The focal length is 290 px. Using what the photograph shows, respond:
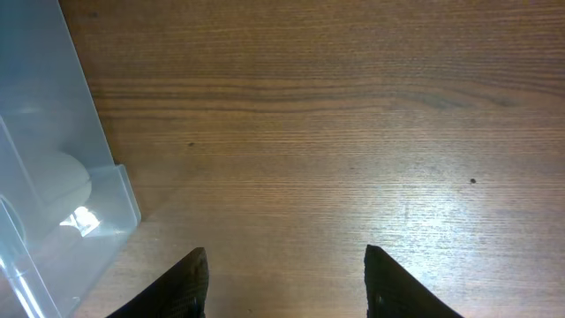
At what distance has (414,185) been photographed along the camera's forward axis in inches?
10.49

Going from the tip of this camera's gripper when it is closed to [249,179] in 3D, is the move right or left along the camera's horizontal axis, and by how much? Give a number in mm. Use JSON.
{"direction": "left", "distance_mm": 29}

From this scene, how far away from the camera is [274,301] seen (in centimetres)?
32.5

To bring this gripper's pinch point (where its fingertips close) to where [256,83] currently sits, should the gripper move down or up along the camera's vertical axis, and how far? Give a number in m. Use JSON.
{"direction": "up", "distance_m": 0.099}

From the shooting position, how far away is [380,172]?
265 millimetres

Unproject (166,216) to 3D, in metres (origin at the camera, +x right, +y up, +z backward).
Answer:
(-0.119, -0.061, -0.299)

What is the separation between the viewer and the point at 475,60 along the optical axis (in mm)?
228

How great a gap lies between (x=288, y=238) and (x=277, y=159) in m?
0.09

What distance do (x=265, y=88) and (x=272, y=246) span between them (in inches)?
6.33

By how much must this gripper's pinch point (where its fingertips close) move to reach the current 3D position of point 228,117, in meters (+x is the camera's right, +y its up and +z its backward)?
(-0.046, 0.071, -0.164)

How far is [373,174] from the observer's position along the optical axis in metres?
0.27

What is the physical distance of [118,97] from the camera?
260mm

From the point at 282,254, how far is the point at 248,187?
0.08 metres

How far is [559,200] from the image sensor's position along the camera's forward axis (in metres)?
0.26

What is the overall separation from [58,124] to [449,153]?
14.32 inches

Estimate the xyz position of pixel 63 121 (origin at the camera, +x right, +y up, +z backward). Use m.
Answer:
(-0.206, 0.035, -0.269)

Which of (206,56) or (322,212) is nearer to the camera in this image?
(206,56)

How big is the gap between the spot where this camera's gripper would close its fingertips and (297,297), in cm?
25.8

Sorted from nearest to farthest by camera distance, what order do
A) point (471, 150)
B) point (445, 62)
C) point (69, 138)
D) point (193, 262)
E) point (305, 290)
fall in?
point (193, 262) → point (445, 62) → point (471, 150) → point (69, 138) → point (305, 290)

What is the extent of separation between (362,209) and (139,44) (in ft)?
0.82

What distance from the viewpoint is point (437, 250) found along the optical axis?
288 mm

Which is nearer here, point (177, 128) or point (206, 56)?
point (206, 56)

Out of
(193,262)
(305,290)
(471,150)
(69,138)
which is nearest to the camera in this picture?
(193,262)

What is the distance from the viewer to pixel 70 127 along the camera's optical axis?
0.889 ft

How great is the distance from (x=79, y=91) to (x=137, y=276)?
0.687 ft

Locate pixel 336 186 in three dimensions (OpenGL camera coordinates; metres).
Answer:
(0.054, -0.027, -0.273)

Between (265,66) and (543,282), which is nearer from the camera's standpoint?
(265,66)
